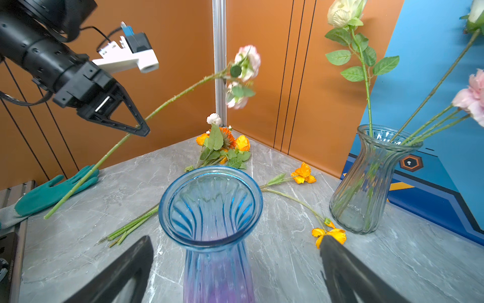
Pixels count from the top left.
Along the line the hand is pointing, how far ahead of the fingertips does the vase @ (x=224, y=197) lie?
About 0.100 metres along the axis.
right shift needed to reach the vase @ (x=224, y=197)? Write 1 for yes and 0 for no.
0
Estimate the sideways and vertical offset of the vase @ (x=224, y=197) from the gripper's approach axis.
Go 0.017 metres left and 0.057 metres down.
